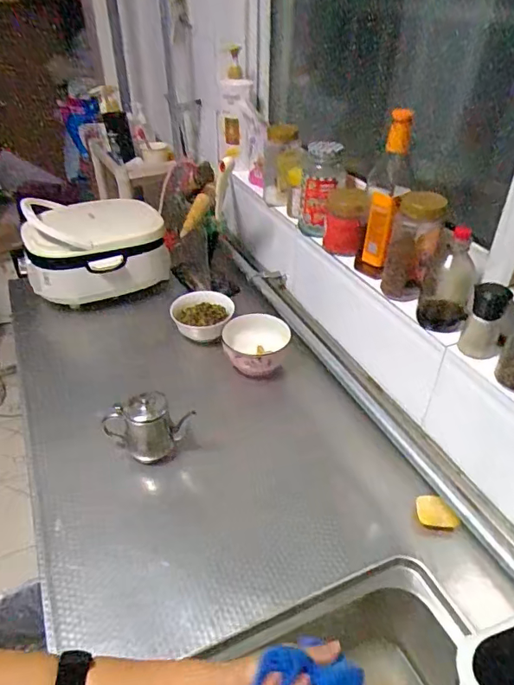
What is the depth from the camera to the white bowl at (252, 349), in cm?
97.4
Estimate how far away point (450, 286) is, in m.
0.669
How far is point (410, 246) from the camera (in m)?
0.724
